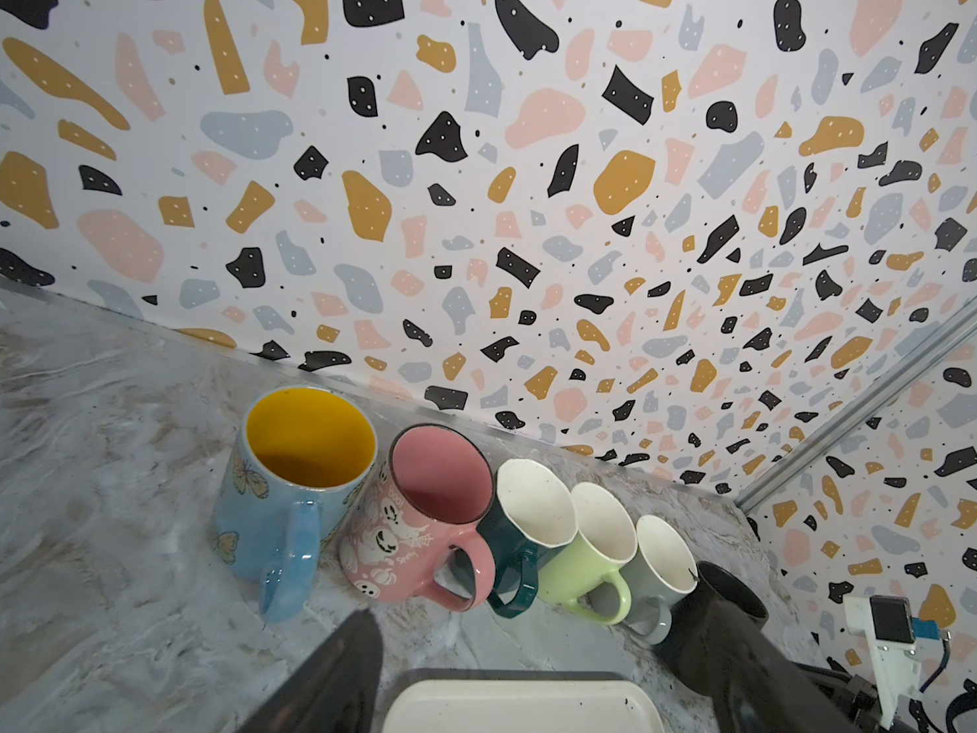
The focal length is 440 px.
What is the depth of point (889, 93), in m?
0.464
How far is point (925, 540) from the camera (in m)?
0.688
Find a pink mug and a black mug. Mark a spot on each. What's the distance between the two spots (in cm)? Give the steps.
Pink mug: pixel (415, 517), depth: about 30.2 cm
Black mug: pixel (682, 651), depth: about 46.8 cm
Offset in the image plane: about 29.5 cm
Depth offset = 46.8 - 30.2 = 16.6 cm
Distance = sqrt(offset in the image plane^2 + depth offset^2) = sqrt(29.5^2 + 16.6^2) = 33.8 cm
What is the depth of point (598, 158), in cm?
43.7
